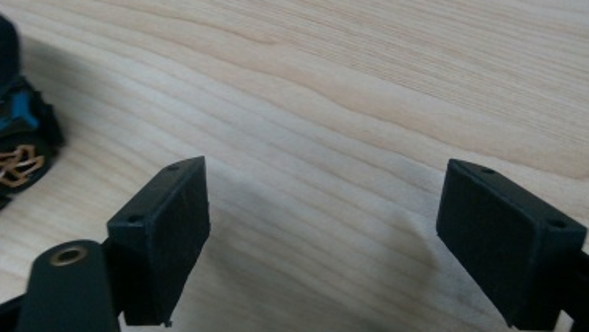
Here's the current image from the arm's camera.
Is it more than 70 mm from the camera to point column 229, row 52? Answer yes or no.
Yes.
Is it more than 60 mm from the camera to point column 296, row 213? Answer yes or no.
Yes.
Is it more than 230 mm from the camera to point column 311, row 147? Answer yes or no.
No.
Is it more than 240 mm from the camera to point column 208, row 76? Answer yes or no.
No.
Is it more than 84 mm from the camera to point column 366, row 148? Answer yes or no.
Yes.
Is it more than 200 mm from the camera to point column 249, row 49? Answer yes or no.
No.
